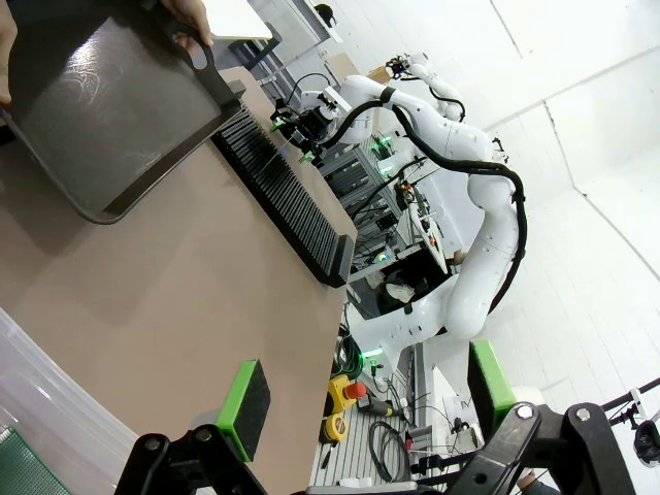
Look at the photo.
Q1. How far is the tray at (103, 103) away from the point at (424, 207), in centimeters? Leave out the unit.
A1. 254.6

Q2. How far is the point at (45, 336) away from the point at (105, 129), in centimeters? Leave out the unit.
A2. 24.2

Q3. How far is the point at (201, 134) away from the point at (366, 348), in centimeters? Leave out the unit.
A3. 74.6

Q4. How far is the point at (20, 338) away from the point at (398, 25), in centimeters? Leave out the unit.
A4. 395.6

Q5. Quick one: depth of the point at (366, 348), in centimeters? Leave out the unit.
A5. 103.8

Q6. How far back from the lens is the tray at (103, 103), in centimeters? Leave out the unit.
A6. 36.8

